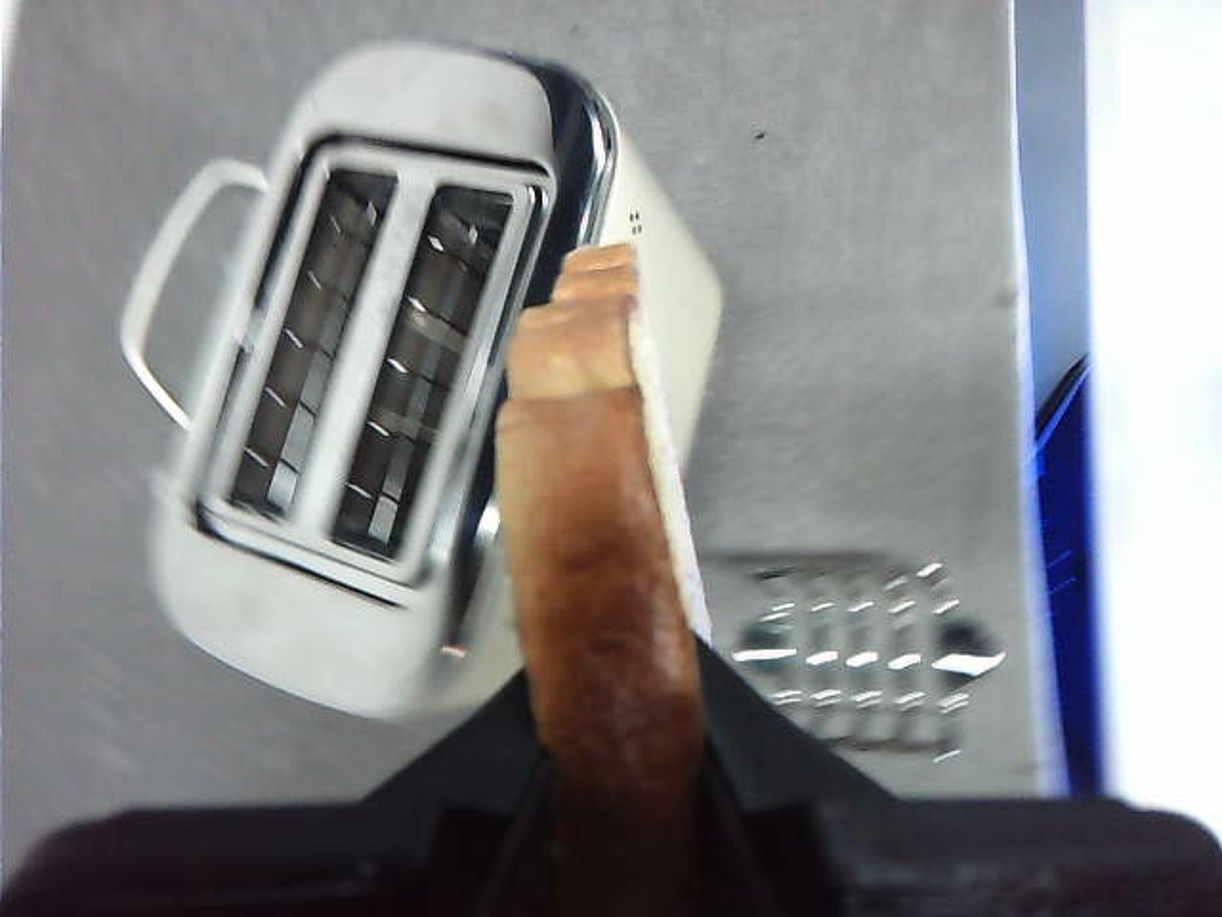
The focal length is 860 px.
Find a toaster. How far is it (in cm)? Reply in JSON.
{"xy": [325, 553], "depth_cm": 32.0}
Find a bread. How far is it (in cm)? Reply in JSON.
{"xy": [604, 593], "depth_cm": 8.7}
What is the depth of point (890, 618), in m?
0.41
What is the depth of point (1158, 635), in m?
0.38
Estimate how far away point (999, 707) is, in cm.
39.2
